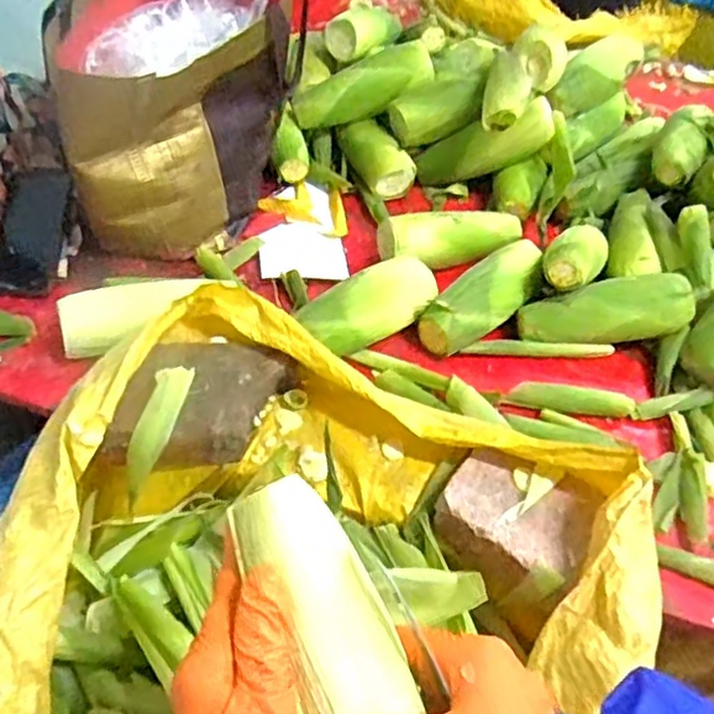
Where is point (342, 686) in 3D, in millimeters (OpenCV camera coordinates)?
(-7, 168, 358)

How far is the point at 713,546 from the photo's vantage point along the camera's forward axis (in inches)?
25.35

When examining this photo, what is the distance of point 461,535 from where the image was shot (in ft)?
2.025

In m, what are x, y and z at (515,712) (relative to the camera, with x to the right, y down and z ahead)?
(0.083, 0.185, 0.367)

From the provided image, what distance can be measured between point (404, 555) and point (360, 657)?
23.6 cm

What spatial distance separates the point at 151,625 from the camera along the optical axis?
0.618m

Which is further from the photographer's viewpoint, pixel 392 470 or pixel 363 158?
pixel 363 158

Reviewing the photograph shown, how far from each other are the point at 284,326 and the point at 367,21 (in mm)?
603

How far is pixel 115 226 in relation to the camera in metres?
0.789

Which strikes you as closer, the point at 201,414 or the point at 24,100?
the point at 201,414

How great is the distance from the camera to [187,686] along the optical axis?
1.136ft

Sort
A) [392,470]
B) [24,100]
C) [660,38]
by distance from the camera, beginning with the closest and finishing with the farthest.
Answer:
[392,470] < [24,100] < [660,38]

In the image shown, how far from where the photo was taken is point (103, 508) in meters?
0.681

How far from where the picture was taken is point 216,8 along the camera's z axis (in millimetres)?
794

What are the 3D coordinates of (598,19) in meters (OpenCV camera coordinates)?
(0.465, -0.651, 1.355)

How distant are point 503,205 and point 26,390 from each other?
630mm

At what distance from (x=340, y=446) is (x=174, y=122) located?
38.0 cm

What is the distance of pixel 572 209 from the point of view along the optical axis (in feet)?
3.176

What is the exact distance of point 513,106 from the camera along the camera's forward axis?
0.869 metres

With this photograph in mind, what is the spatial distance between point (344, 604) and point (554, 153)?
2.467 ft

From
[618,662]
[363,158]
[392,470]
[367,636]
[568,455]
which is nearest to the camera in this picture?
[367,636]

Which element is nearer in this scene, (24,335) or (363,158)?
(24,335)

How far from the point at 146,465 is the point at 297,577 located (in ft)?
1.016
